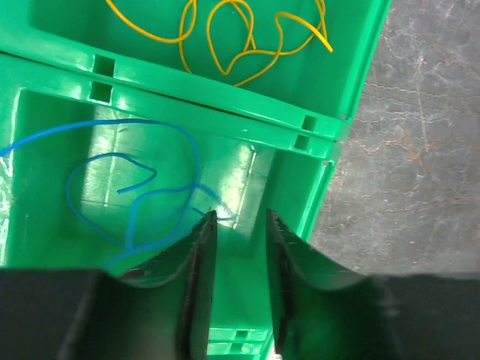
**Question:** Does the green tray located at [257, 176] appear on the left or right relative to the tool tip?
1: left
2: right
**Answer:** 2

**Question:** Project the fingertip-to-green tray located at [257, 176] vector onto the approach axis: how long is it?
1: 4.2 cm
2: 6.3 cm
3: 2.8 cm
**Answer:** 2

